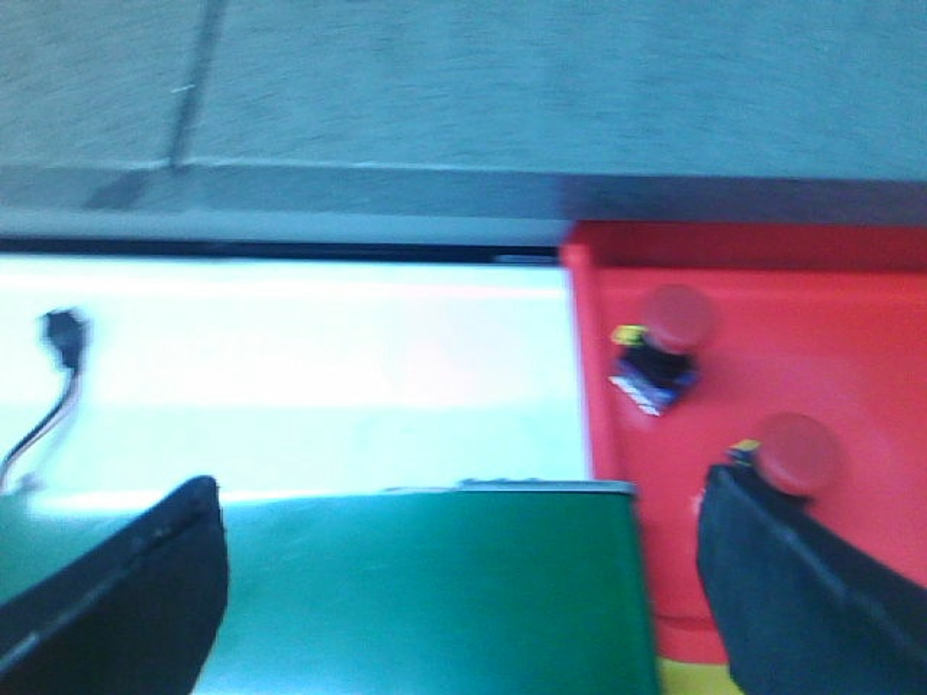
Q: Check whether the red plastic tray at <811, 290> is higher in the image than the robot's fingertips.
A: yep
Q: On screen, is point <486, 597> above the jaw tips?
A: nope
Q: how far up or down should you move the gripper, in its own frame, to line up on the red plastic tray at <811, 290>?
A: down by 6.4 centimetres
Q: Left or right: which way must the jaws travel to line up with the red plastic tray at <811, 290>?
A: right
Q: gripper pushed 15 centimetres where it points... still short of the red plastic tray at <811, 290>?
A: yep
